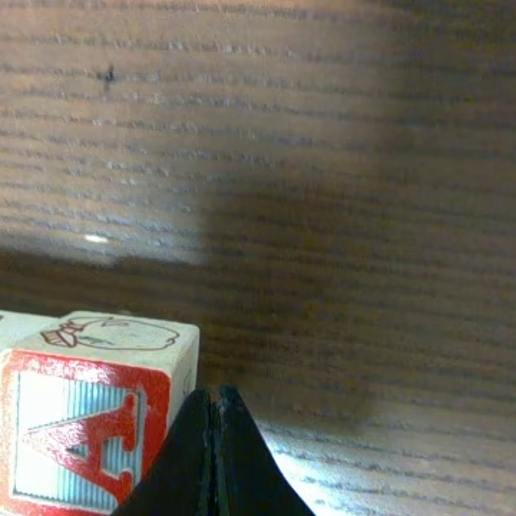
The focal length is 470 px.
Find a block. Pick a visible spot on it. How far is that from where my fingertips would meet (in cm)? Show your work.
Where the fingertips would meet: pixel (201, 426), depth ≈ 9.5 cm
Block: pixel (99, 373), depth ≈ 7.6 cm
Ahead = object depth - fingertip depth = 7.6 - 9.5 = -1.9 cm
Right of the fingertips ≈ -1.7 cm
Down from the fingertips ≈ -1.6 cm
Straight-line distance = √(ahead² + right² + down²) = √((-1.9)² + (-1.7)² + (-1.6)²) = 3.0 cm
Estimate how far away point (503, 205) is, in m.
0.091
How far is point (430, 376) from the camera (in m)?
0.096
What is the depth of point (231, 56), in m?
0.096
